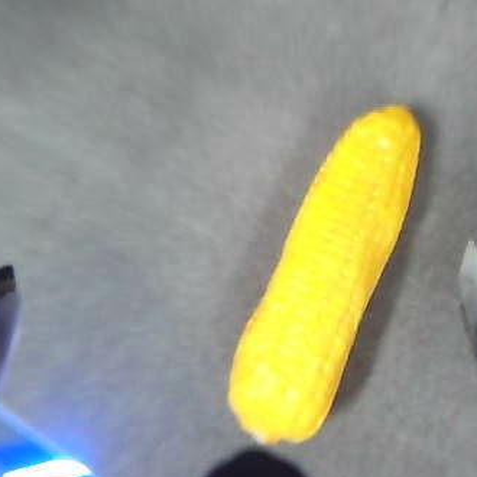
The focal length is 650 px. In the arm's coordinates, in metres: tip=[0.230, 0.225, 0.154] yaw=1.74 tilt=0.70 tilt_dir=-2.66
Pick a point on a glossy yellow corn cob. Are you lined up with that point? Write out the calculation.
Glossy yellow corn cob: at (297, 341)
Where the gripper would land, going straight down: (328, 320)
Error right in the image ≈ -0.007 m
Error up in the image ≈ -0.010 m
Image right, in the arm's axes = (cos(yaw), sin(yaw)) = (cos(1.74), sin(1.74)) = (-0.168, 0.986)
Image up, in the arm's axes = (-sin(yaw), cos(yaw)) = (-0.986, -0.168)
Move = error right × image right + error up × image up = -0.007 × (-0.168, 0.986) + (-0.010) × (-0.986, -0.168) = (0.011, -0.005) m
Goal = tip + move = (0.230, 0.225) + (0.011, -0.005) = (0.241, 0.220) m
Length of the move = √(0.011² + (-0.005)²) = 0.012 m
Lined up (within 0.02 m)? 0.012 < 0.02, so yes
